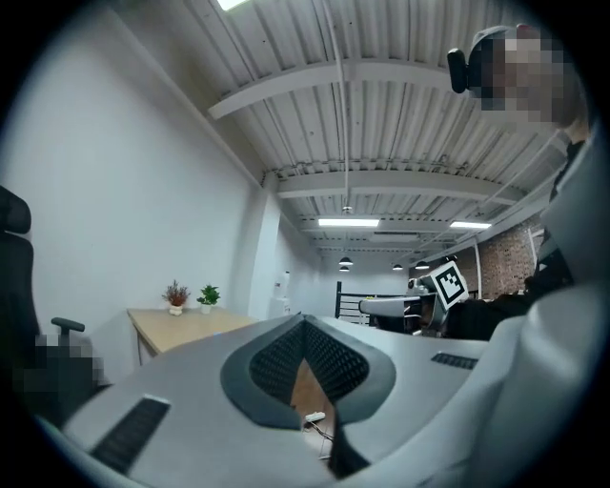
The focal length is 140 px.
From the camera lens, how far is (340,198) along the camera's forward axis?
4.406m

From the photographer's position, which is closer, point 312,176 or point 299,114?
point 299,114

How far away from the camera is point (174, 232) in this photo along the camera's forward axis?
155.3cm

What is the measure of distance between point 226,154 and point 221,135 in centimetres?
39.5

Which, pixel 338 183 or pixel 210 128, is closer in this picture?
pixel 210 128

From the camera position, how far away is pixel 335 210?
5.105 meters

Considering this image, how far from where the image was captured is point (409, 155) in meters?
2.463

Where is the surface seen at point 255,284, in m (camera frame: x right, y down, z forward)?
(-1.021, 0.827, 2.788)

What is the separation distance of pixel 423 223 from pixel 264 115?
6.499 m

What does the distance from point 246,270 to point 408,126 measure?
13.682ft

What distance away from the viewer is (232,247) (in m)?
2.618

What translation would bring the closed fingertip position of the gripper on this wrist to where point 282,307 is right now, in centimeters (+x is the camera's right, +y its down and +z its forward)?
(-58.7, 152.2, 326.4)

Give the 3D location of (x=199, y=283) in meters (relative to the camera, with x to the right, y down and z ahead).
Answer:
(-1.677, 0.625, 1.927)

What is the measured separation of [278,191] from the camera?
351.8 cm

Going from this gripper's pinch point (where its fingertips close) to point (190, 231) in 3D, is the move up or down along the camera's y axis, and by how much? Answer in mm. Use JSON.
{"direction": "up", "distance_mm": 245}

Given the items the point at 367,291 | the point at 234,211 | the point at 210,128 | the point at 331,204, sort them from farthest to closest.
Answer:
the point at 367,291, the point at 331,204, the point at 234,211, the point at 210,128

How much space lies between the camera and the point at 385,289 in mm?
6798

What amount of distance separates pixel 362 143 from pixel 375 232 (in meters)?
4.202

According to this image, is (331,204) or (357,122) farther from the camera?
(331,204)

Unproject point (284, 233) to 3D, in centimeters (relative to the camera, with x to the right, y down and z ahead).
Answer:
(-74.9, -35.5, 497.2)

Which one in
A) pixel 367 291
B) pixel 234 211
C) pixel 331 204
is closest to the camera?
pixel 234 211

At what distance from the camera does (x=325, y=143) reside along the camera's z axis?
8.381ft

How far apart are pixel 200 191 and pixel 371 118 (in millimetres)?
3083

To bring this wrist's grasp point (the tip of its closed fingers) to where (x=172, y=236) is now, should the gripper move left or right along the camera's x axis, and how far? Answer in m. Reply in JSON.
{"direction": "left", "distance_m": 1.801}

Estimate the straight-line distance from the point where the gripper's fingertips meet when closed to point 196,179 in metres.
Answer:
2.565

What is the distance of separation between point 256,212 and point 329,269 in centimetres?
536.5

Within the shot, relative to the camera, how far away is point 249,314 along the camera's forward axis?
2.556m
